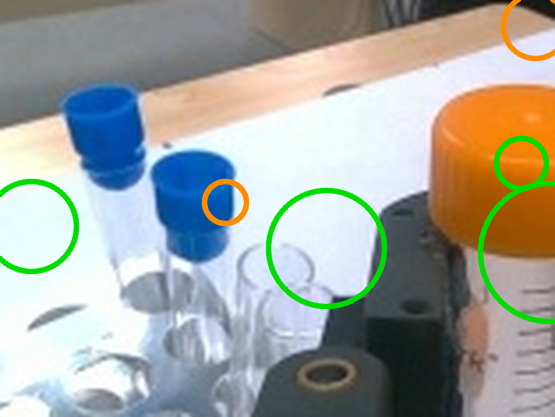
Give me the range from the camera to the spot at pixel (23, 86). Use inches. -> Roughly 79.7 in
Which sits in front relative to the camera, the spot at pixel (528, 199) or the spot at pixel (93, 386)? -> The spot at pixel (528, 199)
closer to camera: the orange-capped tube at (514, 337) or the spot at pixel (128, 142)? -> The orange-capped tube at (514, 337)
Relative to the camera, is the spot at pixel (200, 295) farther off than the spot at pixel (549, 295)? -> Yes
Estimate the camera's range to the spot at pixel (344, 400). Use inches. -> Roughly 2.8 in
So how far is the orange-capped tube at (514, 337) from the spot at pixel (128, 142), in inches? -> Roughly 4.3 in
